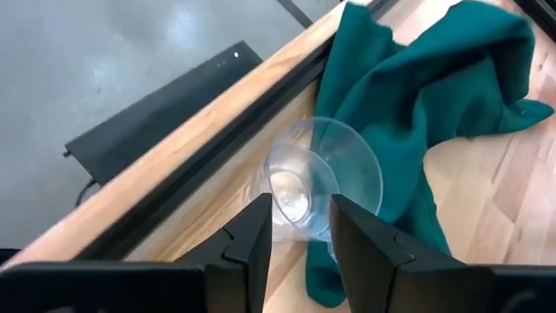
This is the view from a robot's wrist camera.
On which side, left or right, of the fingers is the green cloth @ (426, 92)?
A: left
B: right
B
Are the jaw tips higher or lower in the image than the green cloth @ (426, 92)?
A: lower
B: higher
A
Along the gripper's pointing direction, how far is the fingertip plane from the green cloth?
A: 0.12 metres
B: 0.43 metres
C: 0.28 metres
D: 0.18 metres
D
